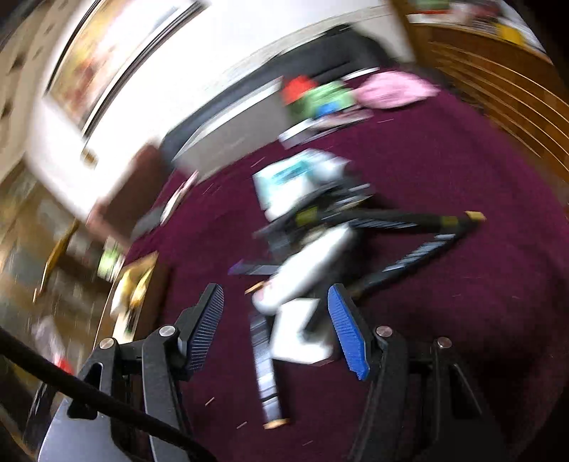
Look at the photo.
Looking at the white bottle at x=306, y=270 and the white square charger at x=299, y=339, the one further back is the white bottle.
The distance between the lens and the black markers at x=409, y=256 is 16.7 cm.
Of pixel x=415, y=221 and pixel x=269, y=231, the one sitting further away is pixel x=269, y=231.
